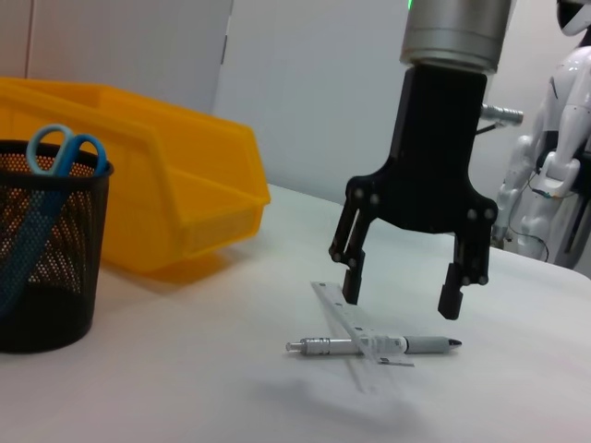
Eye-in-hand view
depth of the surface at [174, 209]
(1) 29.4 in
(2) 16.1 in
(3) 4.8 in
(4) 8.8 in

2

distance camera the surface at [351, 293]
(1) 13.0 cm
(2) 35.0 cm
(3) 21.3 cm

2

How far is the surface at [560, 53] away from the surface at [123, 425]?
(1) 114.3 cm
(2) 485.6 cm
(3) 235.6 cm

3

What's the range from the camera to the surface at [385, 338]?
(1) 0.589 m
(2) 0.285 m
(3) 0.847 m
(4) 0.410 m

4

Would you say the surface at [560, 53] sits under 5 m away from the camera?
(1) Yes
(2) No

1

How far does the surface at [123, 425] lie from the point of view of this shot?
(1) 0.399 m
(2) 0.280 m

2

